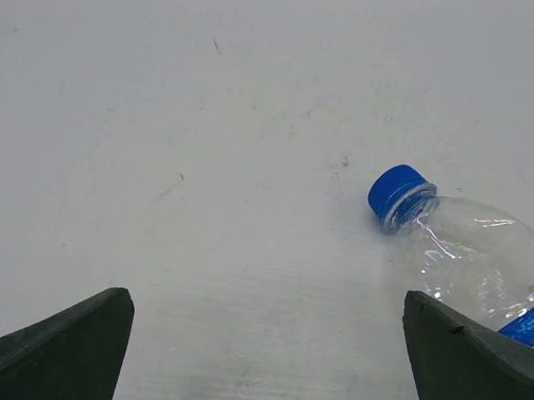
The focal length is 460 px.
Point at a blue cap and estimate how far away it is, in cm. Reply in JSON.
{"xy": [401, 177], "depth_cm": 23.2}
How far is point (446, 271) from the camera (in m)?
0.239
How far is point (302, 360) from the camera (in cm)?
21.6
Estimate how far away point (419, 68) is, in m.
0.317
